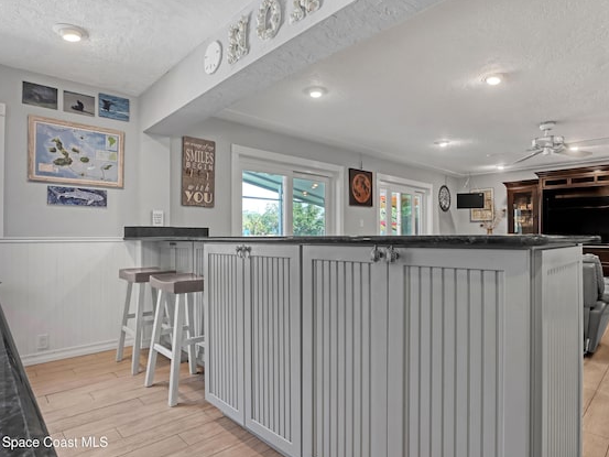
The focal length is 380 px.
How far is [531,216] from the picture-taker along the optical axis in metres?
7.05

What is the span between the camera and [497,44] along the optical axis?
2521mm

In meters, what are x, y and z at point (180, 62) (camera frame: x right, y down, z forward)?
(-0.94, -1.26, 2.93)

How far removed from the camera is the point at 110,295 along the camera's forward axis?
344cm

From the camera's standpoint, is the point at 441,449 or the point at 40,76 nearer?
the point at 441,449

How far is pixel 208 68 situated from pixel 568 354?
2476 mm

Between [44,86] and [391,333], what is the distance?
3.33 meters

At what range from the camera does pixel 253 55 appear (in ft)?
7.12

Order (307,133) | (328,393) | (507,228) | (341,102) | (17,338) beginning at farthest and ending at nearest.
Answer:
1. (507,228)
2. (307,133)
3. (341,102)
4. (17,338)
5. (328,393)

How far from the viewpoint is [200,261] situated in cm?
287

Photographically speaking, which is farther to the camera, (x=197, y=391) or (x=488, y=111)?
(x=488, y=111)

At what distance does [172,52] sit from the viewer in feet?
9.12

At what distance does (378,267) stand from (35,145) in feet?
9.92

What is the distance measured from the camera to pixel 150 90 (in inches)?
133

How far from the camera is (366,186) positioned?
5907 millimetres

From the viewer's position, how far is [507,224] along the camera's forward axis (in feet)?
24.4

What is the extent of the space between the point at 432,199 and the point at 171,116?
5.57 meters

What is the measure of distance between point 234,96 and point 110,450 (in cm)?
218

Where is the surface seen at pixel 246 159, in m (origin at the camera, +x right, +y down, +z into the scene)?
(-0.67, -0.80, 4.45)

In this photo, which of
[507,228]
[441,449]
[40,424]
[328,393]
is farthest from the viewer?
[507,228]

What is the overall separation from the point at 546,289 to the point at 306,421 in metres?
1.02

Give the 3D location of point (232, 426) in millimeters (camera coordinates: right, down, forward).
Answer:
(-375, 1041, 2022)

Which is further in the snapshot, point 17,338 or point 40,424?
point 17,338
